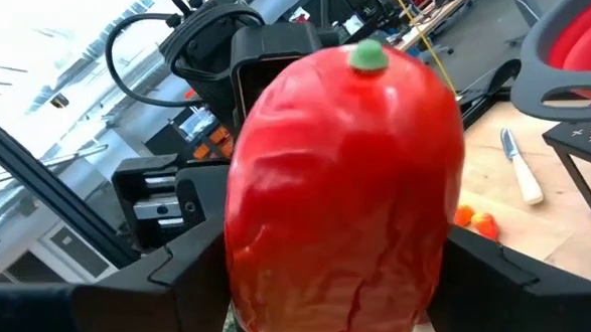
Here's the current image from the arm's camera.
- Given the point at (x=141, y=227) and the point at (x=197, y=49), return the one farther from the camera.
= point at (x=197, y=49)
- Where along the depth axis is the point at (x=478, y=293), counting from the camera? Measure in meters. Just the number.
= 0.068
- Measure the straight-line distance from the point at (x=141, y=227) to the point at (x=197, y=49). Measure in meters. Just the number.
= 0.120
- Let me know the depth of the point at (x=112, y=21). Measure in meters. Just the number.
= 3.332
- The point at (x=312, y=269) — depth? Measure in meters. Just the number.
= 0.077
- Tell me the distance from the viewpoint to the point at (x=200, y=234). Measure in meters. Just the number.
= 0.080
